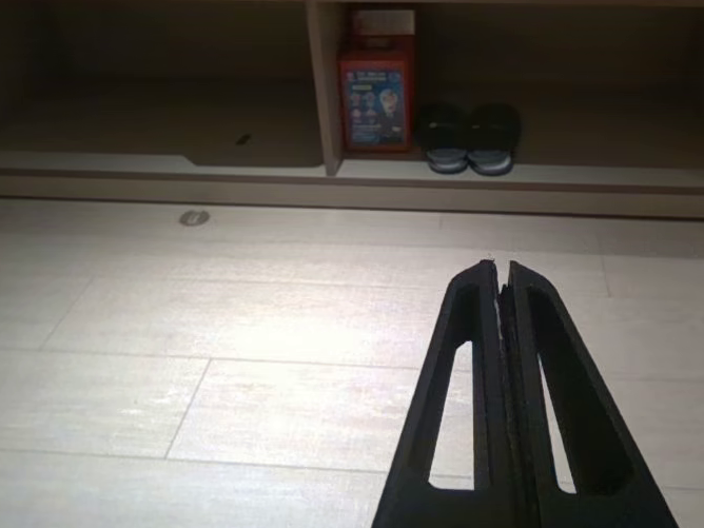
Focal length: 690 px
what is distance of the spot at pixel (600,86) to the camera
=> approximately 1.63 m
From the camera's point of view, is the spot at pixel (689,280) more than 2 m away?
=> no
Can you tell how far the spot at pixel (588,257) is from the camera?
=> approximately 1.24 m
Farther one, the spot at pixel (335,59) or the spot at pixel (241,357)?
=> the spot at pixel (335,59)
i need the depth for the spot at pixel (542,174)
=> approximately 1.35 m
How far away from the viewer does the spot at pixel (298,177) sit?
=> approximately 1.41 m
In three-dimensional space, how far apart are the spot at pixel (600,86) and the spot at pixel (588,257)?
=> approximately 0.60 m
